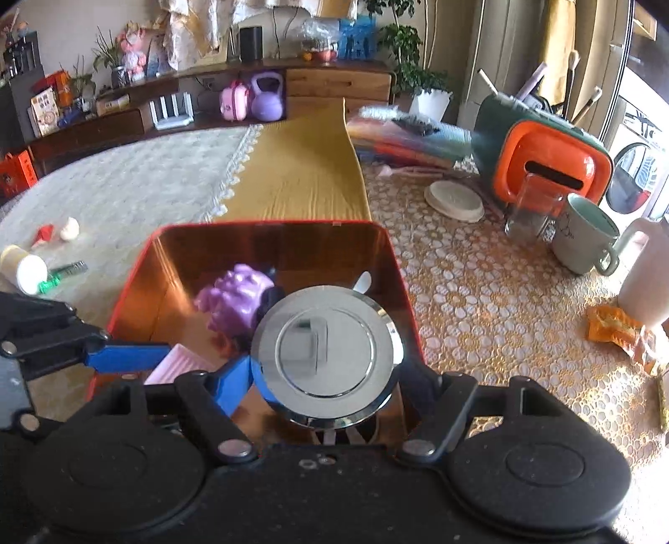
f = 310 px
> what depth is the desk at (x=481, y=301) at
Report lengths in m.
0.268 metres.
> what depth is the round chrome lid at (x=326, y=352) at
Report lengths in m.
0.132 metres.
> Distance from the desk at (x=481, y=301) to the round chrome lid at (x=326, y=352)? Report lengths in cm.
19.8 centimetres.
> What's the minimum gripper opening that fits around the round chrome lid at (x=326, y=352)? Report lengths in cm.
6.8 centimetres.
